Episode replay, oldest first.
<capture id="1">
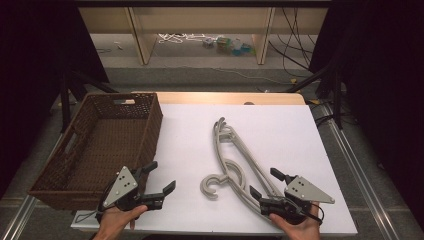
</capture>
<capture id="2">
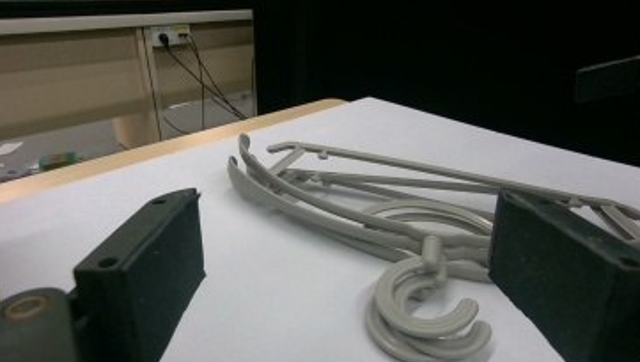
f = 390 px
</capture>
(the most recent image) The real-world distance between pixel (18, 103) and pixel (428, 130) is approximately 1.5 m.
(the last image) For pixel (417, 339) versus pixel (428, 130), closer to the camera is pixel (417, 339).
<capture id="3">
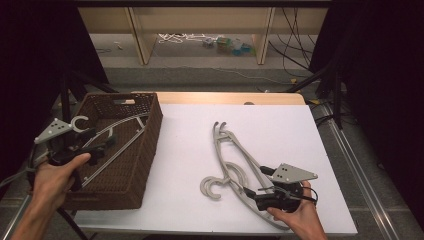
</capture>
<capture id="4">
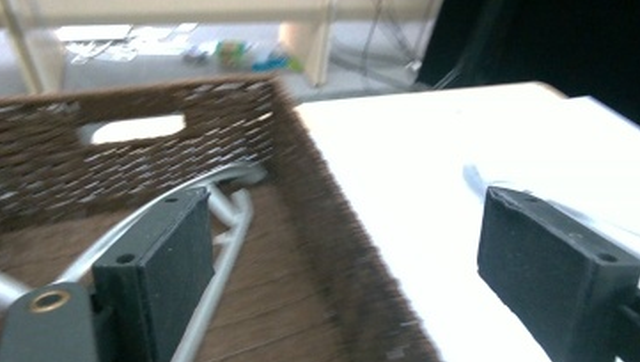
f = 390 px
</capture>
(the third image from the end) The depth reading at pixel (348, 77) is 1.4 m.
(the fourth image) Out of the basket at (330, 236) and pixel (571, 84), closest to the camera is the basket at (330, 236).
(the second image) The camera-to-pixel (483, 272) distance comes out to 0.3 m.
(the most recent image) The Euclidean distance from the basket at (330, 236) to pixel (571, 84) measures 1.3 m.
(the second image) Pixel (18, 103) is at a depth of 1.4 m.
